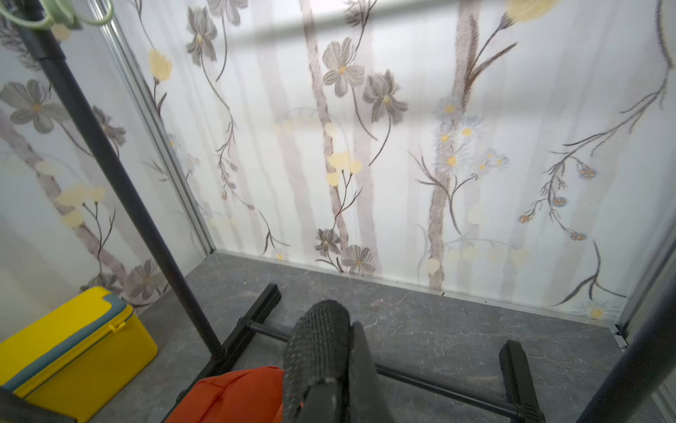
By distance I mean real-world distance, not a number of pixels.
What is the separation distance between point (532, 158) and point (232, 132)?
0.715 meters

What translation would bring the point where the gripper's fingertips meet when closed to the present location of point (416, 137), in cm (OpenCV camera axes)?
(16.0, -18.7, 41.9)

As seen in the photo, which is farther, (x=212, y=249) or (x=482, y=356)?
(x=212, y=249)

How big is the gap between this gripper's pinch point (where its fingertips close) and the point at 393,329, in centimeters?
52.1

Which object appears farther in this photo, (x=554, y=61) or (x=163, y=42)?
(x=163, y=42)

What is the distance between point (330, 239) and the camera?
2.359 feet

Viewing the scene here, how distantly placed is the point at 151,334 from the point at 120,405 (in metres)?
0.159

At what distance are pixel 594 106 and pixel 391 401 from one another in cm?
58.9

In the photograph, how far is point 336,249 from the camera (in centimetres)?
72.8

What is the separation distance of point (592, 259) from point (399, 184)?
0.419m

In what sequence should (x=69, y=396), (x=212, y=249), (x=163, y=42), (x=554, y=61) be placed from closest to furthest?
(x=554, y=61), (x=69, y=396), (x=163, y=42), (x=212, y=249)

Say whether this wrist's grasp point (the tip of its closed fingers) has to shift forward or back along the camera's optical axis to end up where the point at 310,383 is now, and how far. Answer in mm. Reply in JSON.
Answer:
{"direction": "back", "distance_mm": 27}

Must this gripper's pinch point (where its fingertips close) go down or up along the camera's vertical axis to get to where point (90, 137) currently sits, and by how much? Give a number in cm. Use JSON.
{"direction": "up", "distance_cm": 13.4}

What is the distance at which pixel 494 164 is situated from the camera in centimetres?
48.5

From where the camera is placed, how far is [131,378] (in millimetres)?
515

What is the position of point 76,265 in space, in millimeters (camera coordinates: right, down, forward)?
(-680, 144, 606)

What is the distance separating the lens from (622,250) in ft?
1.537

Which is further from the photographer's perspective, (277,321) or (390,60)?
(277,321)

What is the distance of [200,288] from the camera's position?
751 millimetres

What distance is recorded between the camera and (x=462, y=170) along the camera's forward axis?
51.1 centimetres

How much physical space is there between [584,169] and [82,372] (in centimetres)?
99.3

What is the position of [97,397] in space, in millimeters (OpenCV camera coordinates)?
(-481, 350, 466)

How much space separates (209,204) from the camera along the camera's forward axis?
83.4 centimetres

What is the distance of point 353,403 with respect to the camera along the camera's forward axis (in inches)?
2.42

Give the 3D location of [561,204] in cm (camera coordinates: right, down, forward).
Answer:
(43.6, -0.1, 47.4)

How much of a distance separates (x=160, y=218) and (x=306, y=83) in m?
0.647

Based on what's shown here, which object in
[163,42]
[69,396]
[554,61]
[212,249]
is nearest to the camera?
[554,61]
